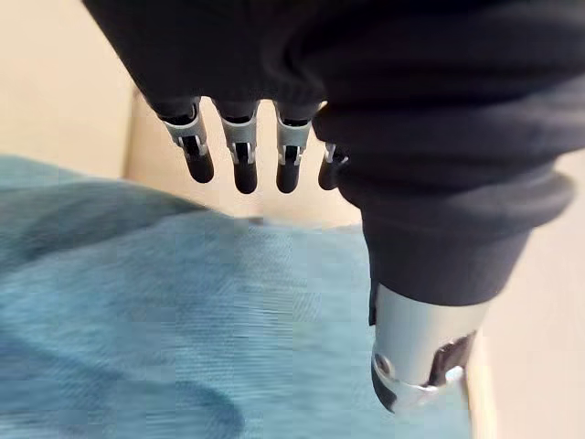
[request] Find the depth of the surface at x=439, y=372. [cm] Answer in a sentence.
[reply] Relative to the camera, the surface at x=439, y=372 sits at a depth of 7.3 centimetres.
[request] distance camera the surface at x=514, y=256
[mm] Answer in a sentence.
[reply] The range from the camera to the surface at x=514, y=256 is 65 millimetres.
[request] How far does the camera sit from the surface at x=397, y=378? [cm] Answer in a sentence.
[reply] The surface at x=397, y=378 appears at a camera distance of 7.6 centimetres.
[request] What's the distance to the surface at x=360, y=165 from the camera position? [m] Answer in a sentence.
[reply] The camera sees the surface at x=360, y=165 at a depth of 0.062 metres.
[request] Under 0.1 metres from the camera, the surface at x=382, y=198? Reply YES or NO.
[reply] YES
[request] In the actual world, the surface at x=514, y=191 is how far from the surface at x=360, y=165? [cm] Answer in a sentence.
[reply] A string stretched from the surface at x=514, y=191 to the surface at x=360, y=165 would measure 3.1 centimetres.
